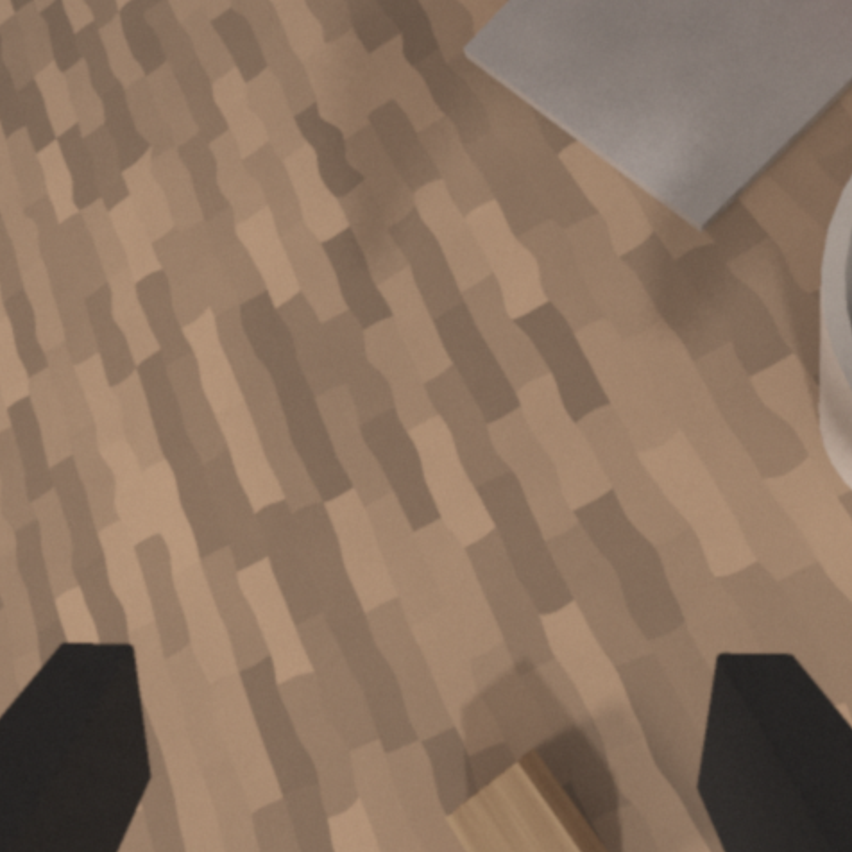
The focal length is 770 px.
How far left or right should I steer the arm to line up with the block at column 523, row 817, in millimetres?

About 23 mm to the right.

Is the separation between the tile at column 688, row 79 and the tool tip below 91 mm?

no

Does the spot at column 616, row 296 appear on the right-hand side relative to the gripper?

yes

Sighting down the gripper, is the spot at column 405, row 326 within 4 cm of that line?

yes

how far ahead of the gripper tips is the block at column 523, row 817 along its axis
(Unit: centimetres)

Looks like 4.9 cm.

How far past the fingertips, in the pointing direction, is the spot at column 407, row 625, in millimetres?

The spot at column 407, row 625: 95 mm.

